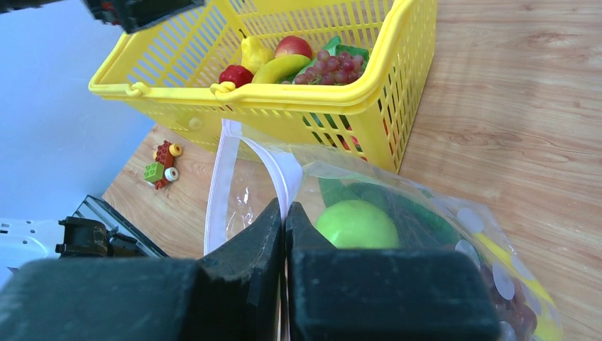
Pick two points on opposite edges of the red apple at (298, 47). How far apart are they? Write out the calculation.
Actual size ≈ 6.4 cm
Edges: (277, 46), (311, 48)
Size in the image = √((311 − 277)² + (48 − 46)²) = 34 px
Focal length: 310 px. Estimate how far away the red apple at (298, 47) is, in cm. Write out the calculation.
Depth = focal length × actual size / size in the image = 310 × 6.4 / 34 = 58.4 cm
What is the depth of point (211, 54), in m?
0.597
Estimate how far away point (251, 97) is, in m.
0.271
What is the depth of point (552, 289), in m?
0.304
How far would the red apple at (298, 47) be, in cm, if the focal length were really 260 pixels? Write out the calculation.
Depth = focal length × actual size / size in the image = 260 × 6.4 / 34 = 48.9 cm
